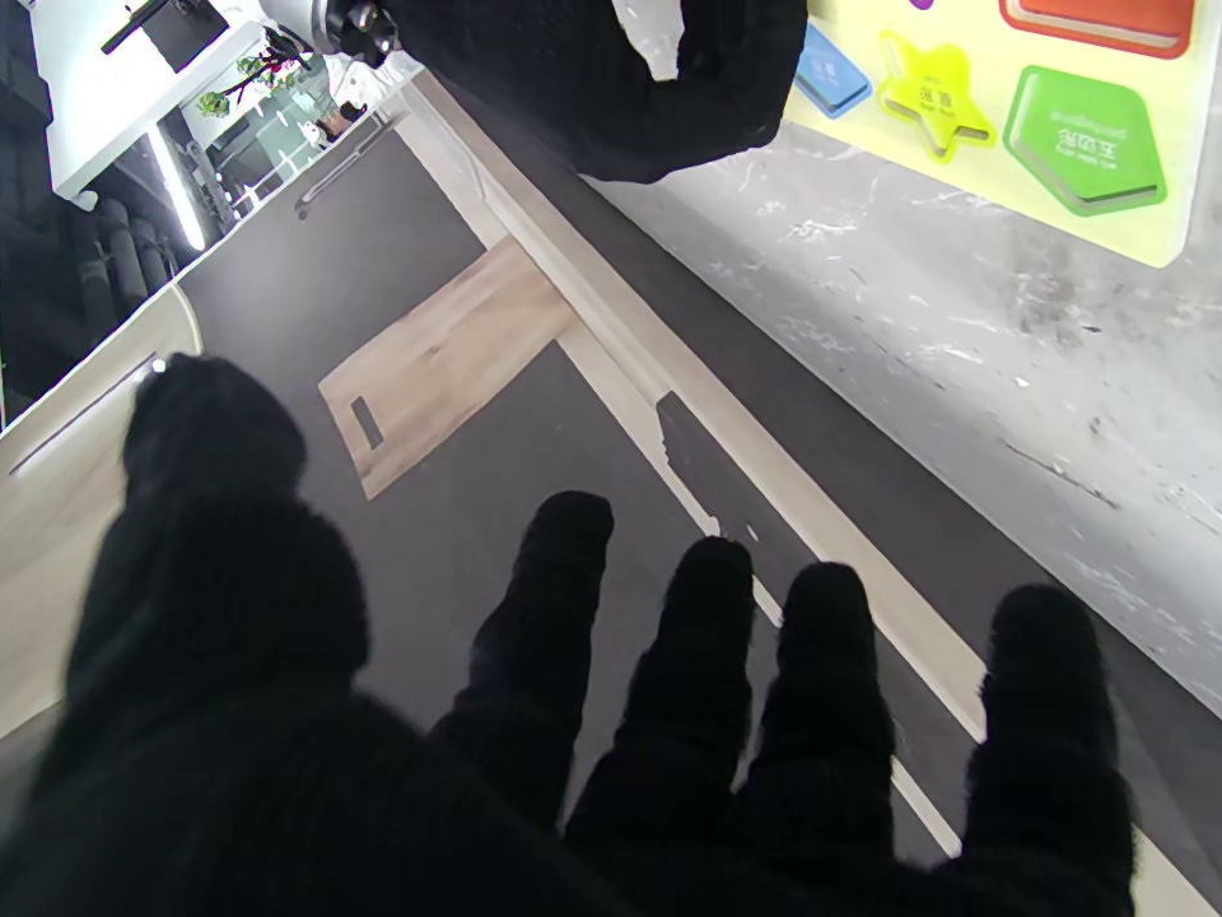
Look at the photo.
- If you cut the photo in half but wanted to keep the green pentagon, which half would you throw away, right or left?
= left
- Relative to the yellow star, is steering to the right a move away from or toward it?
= toward
